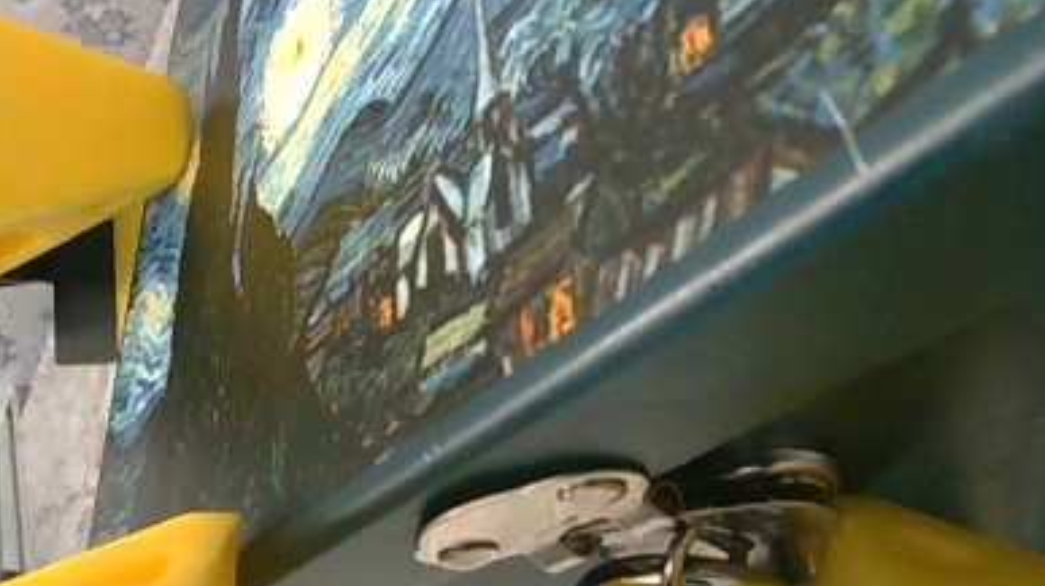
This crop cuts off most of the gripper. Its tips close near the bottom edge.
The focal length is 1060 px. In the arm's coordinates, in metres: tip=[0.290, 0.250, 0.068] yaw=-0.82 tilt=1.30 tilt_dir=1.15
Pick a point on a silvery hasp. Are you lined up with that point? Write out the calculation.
Silvery hasp: at (536, 519)
Where the gripper would land if it went straight down: (528, 562)
Gap right in the picture ≈ 0.020 m
Gap up in the picture ≈ -0.004 m
Picture right, in the arm's axes = (cos(yaw), sin(yaw)) = (cos(-0.82), sin(-0.82)) = (0.682, -0.731)
Picture up, in the arm's axes = (-sin(yaw), cos(yaw)) = (0.731, 0.682)
Move = gap right × picture right + gap up × picture up = 0.020 × (0.682, -0.731) + (-0.004) × (0.731, 0.682) = (0.011, -0.017) m
Goal = tip + move = (0.290, 0.250) + (0.011, -0.017) = (0.301, 0.233) m
Length of the move = √(0.011² + (-0.017)²) = 0.02025 m
Lined up (within 0.02 m)? 0.02025 ≥ 0.02, so no
